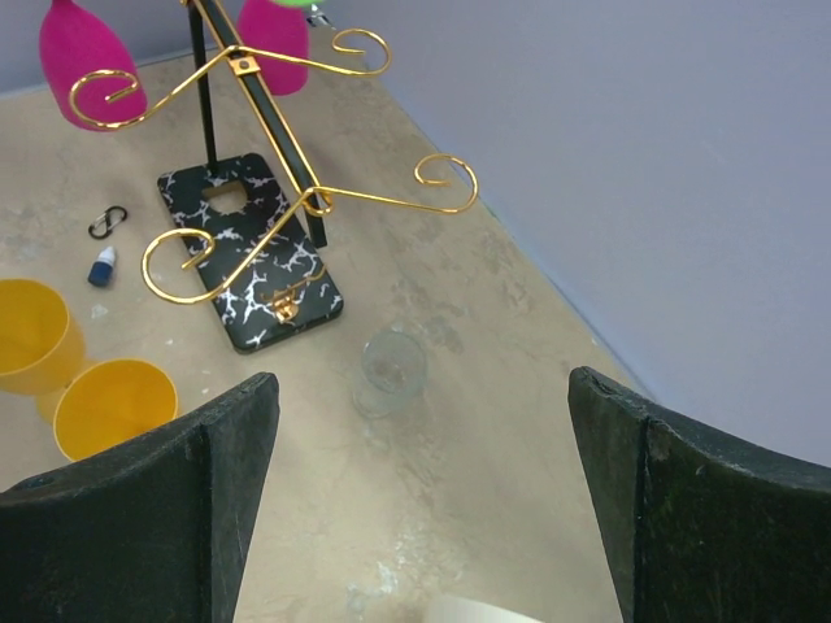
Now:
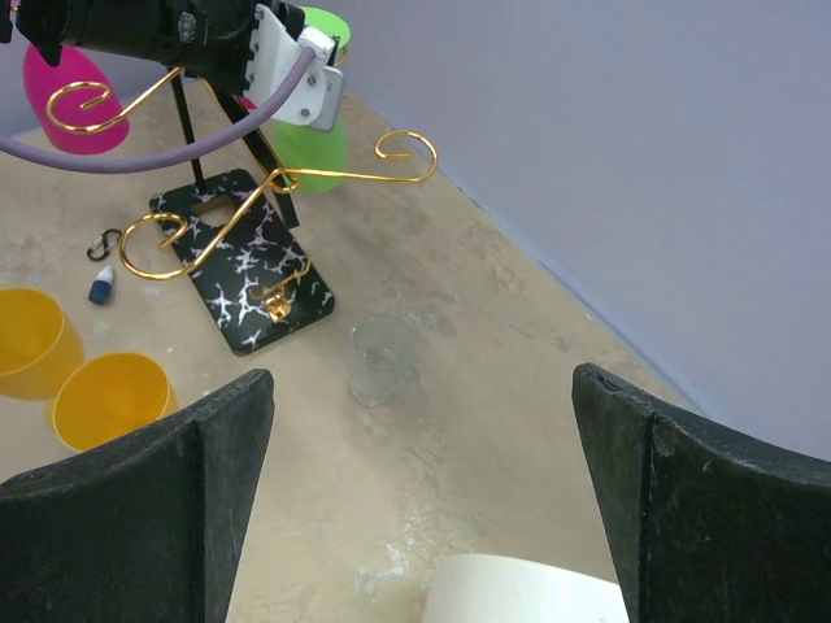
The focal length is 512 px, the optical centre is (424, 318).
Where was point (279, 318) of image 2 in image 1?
[286, 319]
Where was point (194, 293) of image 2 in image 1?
[198, 285]
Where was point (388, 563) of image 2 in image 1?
[378, 581]
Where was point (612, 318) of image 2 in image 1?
[617, 346]
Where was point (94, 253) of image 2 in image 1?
[95, 231]
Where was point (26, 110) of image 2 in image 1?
[33, 68]
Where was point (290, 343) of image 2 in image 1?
[295, 345]
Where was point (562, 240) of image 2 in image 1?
[577, 263]
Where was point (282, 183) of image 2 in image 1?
[315, 204]
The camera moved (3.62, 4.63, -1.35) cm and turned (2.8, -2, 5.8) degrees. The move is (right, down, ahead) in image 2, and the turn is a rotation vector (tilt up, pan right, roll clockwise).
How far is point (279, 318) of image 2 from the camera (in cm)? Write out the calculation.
In image 1: (286, 319)
Lens distortion: small
With the camera's turn undone = (286, 319) rotated by (-2.8, 2, -5.8) degrees = (307, 357)
Shift in y = 357 - 318 = 39 px
Pixels from centre = 357 - 318 = 39 px
Depth = (focal length × move down - pixels from centre × move ahead) / shift = (512 × 4.63 - 39 × (-1.35)) / 39 = (2370.56 - (-52.65)) / 39 = 2423.21 / 39 = 62.1 cm
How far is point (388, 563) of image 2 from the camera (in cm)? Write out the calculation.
In image 1: (378, 581)
Lens distortion: small
With the camera's turn undone = (378, 581) rotated by (-2.8, 2, -5.8) degrees = (424, 615)
Shift in y = 615 - 563 = 52 px
Pixels from centre = 615 - 318 = 297 px
Depth = (focal length × move down - pixels from centre × move ahead) / shift = (512 × 4.63 - 297 × (-1.35)) / 52 = (2370.56 - (-400.95)) / 52 = 2771.51 / 52 = 53.3 cm
